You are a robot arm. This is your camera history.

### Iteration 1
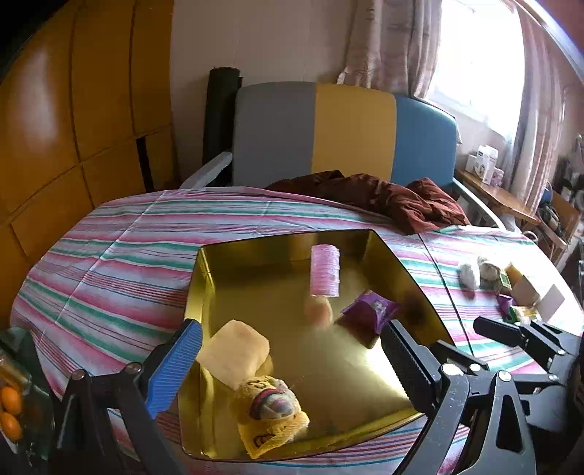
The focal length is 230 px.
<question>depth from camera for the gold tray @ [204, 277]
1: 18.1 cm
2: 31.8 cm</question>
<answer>2</answer>
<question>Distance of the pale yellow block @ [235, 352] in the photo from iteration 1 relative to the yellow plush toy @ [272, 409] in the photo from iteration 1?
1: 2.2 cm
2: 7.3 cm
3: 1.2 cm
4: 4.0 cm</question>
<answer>2</answer>

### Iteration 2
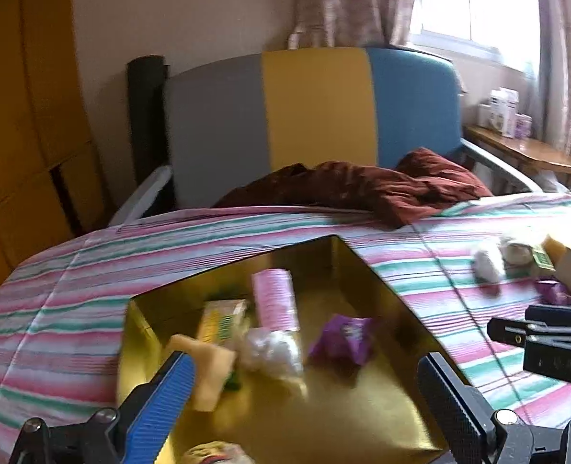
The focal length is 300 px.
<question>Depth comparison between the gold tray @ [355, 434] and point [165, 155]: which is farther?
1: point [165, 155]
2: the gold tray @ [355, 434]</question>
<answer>1</answer>
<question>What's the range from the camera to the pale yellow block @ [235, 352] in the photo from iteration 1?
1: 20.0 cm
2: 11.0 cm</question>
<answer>1</answer>
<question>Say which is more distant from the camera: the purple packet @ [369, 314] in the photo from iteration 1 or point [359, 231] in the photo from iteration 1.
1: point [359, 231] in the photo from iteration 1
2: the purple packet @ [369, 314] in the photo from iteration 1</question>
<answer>1</answer>

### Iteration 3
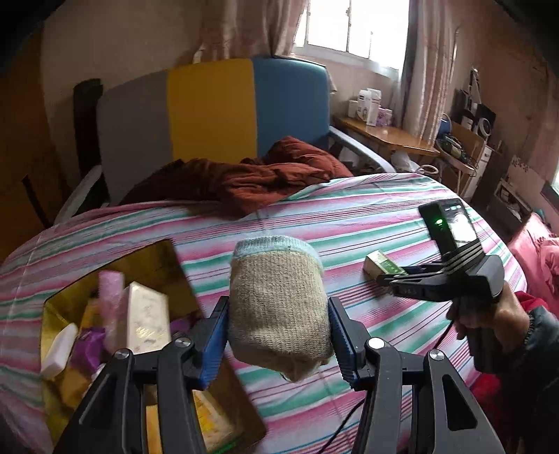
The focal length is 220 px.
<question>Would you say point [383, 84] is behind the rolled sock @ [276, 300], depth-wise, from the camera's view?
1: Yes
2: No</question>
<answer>1</answer>
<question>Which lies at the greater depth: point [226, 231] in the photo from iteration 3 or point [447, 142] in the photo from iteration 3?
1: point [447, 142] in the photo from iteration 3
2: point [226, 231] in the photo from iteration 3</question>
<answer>1</answer>
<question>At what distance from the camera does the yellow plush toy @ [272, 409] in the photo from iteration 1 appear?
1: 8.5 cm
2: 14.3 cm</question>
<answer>2</answer>
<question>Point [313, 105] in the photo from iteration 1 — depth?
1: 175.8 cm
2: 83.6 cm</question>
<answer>2</answer>
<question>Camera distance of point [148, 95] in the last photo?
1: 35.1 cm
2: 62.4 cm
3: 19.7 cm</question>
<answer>2</answer>
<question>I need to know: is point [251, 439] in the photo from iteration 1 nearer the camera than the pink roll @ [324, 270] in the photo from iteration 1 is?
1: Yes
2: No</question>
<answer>1</answer>
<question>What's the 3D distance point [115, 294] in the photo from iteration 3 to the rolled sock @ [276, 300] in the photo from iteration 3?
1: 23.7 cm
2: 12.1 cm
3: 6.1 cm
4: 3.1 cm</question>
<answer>1</answer>
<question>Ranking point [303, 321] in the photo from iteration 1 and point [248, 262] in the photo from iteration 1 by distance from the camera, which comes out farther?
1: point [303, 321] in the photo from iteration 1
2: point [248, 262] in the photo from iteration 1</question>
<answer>2</answer>
